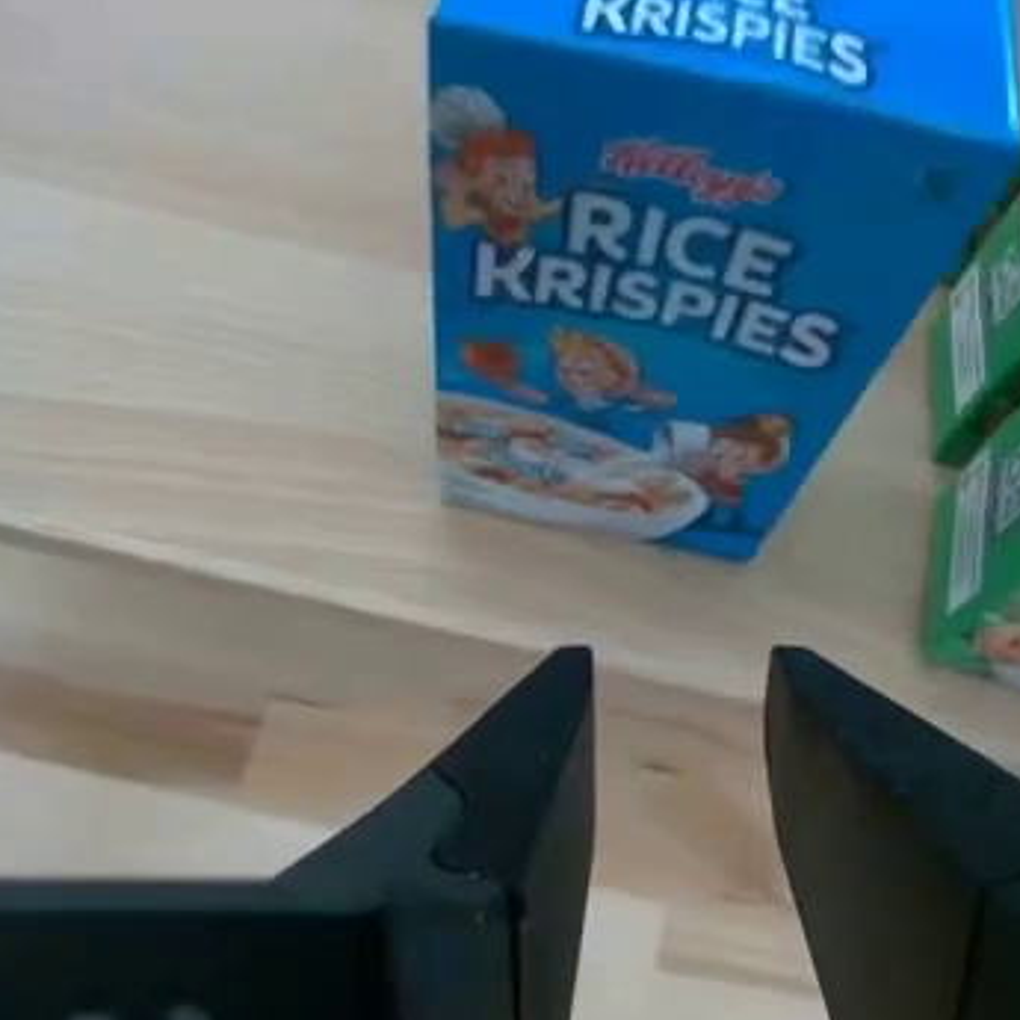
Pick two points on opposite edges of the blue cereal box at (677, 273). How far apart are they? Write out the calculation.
True span ≈ 7.4 cm
Edges: (436, 273), (941, 273)
Apparent span = 941 - 436 = 505 px
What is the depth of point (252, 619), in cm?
34.6
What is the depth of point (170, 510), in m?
0.203
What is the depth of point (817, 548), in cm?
22.3
